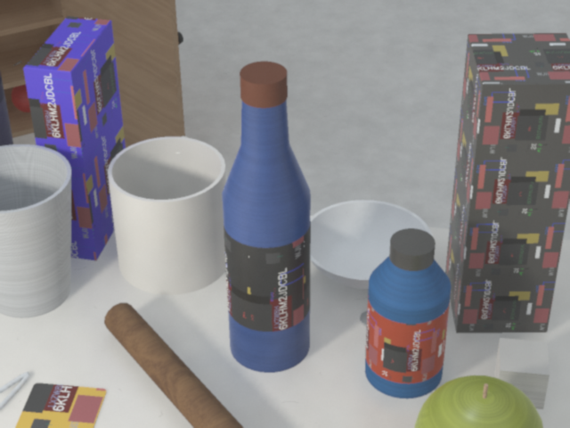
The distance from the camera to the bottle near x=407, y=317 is 0.756 metres.
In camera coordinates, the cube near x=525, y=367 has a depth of 0.777 metres.
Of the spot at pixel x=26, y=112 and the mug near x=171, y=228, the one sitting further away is the spot at pixel x=26, y=112.
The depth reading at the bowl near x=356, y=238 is 0.942 metres.
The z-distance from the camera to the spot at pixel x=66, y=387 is 0.812 metres.
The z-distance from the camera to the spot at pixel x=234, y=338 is 0.822 metres.
